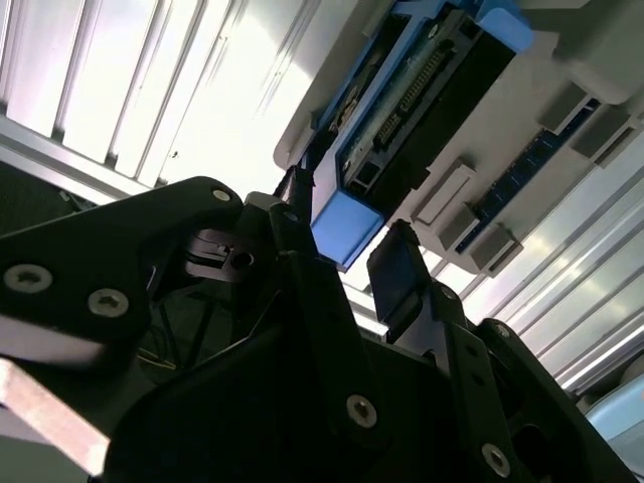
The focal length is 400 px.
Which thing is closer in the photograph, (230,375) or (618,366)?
(230,375)

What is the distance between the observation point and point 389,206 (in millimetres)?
150

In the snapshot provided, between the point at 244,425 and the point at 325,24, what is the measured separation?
0.258 metres

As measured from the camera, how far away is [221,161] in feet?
1.003

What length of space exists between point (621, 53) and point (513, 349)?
107 mm

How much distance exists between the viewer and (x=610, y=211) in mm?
327

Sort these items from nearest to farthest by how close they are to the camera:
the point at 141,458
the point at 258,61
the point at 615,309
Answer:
1. the point at 141,458
2. the point at 258,61
3. the point at 615,309

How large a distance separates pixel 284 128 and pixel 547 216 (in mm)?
227

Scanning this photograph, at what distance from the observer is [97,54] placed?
0.267 metres

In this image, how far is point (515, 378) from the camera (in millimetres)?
102

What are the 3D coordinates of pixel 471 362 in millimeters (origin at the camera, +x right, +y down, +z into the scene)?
(34, 27, 89)

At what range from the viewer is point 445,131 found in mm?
137

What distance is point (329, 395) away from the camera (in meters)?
0.062

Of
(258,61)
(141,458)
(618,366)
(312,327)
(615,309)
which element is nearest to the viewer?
(141,458)

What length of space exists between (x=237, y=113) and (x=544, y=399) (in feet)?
0.844

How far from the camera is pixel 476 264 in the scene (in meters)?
0.328

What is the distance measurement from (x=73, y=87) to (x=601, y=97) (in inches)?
12.24

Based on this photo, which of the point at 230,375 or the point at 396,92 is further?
the point at 396,92

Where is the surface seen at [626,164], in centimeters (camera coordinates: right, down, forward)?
(23.7, -5.8, 30.6)

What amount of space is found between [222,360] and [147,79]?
26.5cm

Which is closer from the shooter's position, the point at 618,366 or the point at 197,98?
the point at 197,98

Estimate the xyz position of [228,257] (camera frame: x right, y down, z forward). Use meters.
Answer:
(-0.023, 0.004, 0.102)

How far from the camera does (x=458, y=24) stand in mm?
120
